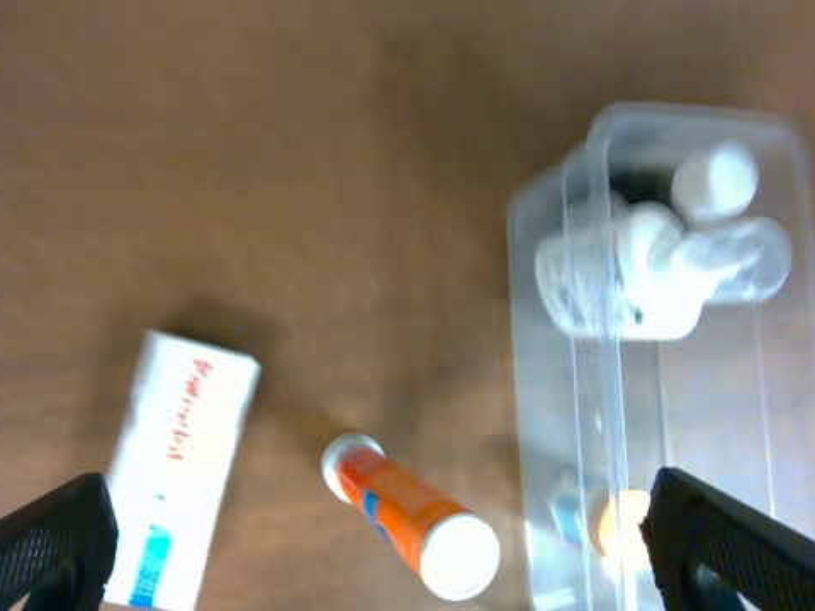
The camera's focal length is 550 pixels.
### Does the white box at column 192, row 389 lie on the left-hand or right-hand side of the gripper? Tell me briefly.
That's left.

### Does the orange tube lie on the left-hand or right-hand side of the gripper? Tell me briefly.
That's right.

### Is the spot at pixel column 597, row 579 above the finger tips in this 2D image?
No.

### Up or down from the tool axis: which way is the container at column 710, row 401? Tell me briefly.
It's down.

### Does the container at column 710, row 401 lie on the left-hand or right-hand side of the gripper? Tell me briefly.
That's right.

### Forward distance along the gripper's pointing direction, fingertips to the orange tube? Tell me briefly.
Close to 56 millimeters.

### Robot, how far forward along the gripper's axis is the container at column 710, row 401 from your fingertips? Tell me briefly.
Around 243 millimeters forward.

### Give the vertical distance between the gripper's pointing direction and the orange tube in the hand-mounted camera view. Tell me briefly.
Just 73 millimeters down.

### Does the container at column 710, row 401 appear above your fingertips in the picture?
Yes.

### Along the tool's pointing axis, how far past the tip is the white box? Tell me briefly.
Looks like 145 millimeters.

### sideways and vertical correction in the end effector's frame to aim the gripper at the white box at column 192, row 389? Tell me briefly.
Move the gripper 90 millimeters left and 77 millimeters down.

